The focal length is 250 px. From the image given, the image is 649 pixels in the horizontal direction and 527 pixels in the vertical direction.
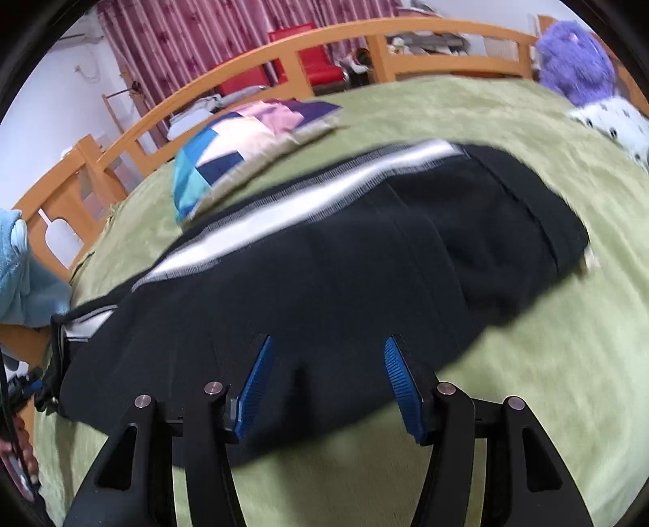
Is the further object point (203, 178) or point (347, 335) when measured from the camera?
point (203, 178)

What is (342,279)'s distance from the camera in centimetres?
16.5

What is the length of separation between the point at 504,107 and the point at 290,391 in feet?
2.282

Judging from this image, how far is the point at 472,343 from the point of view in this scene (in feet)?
0.467

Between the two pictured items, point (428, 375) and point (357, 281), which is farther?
point (357, 281)

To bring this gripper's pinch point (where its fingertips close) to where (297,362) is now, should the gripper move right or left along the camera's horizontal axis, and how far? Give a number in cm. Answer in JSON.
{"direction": "left", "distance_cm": 2.2}

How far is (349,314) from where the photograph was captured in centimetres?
15.7

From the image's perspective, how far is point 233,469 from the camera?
130 millimetres

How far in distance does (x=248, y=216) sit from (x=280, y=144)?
212mm

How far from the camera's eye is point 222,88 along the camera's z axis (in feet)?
4.413

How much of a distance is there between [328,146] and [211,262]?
291 millimetres

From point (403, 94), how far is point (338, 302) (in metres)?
0.624

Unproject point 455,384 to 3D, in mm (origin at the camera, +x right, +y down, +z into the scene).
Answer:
(80, 68, 133)

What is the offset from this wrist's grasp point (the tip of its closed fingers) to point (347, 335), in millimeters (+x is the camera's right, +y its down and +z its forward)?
(10, 1, 23)

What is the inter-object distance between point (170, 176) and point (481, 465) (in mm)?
905

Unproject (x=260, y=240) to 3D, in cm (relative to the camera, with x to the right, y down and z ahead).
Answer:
(-6.0, -3.1, 20.8)

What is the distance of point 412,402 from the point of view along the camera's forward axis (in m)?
0.075

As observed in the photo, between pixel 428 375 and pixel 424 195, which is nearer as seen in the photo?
pixel 428 375

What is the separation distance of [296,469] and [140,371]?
0.524 feet

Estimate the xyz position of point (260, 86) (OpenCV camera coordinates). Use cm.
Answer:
(-43.7, -118.9, 119.6)

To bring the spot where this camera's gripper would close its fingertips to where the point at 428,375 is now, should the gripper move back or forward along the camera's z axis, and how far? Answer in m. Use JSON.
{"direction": "back", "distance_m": 0.046}

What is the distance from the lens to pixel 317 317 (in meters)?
0.159

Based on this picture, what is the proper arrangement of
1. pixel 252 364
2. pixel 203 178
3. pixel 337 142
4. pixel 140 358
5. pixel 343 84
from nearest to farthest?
pixel 252 364
pixel 140 358
pixel 203 178
pixel 337 142
pixel 343 84

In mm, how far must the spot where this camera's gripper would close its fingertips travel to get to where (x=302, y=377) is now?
36

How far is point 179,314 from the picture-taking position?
0.183 meters

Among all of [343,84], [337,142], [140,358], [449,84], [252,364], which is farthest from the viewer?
[343,84]

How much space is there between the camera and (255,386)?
0.084 m
